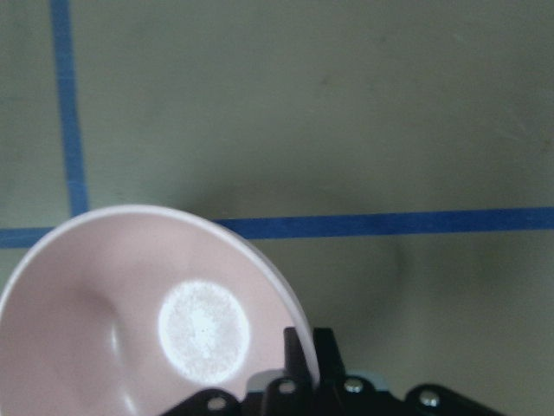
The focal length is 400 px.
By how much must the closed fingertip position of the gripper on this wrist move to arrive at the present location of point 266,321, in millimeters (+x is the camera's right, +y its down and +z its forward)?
(-18, -5, 27)

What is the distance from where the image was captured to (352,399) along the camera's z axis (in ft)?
0.35

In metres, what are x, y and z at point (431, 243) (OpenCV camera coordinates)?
(0.073, 0.016, 0.191)

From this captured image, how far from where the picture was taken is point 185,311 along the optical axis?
204mm

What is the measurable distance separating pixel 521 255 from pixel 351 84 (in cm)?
11.3

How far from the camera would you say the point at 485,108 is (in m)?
0.19

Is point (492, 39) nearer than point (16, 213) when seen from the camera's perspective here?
Yes

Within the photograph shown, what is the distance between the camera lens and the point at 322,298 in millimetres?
197

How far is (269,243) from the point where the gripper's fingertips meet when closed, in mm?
58

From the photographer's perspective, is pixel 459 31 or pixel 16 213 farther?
pixel 16 213

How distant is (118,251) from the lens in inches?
7.23

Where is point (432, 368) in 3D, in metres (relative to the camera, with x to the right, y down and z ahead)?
(0.075, 0.077, 0.194)

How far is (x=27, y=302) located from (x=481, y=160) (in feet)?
0.70

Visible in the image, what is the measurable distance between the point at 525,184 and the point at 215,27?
164 mm

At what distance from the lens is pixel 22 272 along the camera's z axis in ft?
0.55

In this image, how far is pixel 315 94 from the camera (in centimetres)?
19.1

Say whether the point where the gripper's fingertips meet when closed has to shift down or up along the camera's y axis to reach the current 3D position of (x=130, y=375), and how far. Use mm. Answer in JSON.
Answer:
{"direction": "down", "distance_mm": 24}

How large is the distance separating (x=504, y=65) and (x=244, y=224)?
5.57 inches

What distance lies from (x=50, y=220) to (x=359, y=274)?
159mm

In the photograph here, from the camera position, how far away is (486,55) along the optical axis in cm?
18.4

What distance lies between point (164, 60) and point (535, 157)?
0.594 feet

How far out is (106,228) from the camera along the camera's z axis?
17.2 cm

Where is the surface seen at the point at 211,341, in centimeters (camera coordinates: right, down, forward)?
(-3.4, 6.7, 20.3)

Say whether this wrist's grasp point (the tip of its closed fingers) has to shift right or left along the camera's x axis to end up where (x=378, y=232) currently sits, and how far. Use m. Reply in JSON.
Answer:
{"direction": "right", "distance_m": 0.036}
